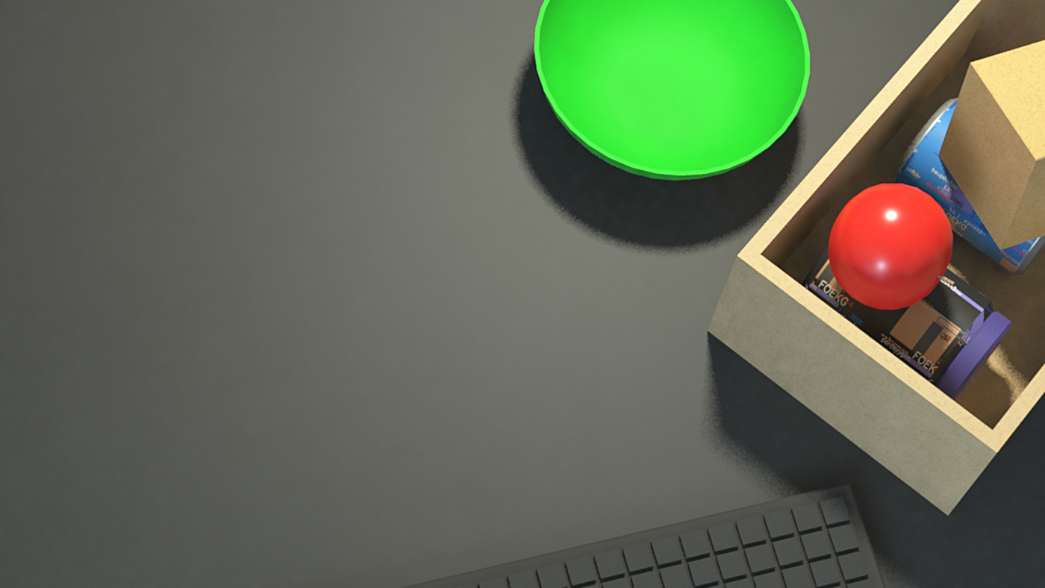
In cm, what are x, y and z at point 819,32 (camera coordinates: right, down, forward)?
(21.2, -18.7, 170.8)

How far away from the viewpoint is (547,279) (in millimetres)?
1612

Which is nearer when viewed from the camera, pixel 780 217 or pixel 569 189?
pixel 780 217

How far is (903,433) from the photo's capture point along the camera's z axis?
59.98 inches

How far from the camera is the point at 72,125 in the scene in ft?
5.34

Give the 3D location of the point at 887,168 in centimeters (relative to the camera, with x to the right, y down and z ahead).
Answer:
(25.4, -8.7, 166.5)

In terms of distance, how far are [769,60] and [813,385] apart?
0.811ft

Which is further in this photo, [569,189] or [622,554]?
[569,189]

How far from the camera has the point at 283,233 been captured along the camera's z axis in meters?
1.61

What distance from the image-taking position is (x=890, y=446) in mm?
1550

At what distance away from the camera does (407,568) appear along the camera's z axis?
152.1 cm

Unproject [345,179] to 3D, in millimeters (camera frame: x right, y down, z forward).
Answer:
(-120, -78, 1629)

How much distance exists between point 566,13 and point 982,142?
308mm

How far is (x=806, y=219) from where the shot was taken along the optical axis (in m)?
1.57

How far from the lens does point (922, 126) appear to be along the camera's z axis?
168.1cm

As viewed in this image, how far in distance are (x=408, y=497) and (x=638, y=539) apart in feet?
0.49

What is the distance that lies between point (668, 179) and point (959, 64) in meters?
0.25

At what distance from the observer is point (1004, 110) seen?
58.86 inches

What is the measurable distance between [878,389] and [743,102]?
10.38 inches

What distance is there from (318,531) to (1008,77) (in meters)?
0.52
